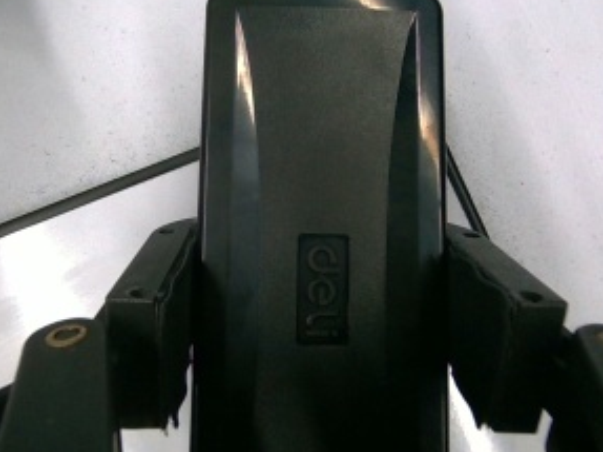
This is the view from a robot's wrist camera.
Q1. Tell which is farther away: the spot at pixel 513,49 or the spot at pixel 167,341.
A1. the spot at pixel 513,49

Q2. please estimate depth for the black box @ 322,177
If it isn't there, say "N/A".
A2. approx. 0.079m

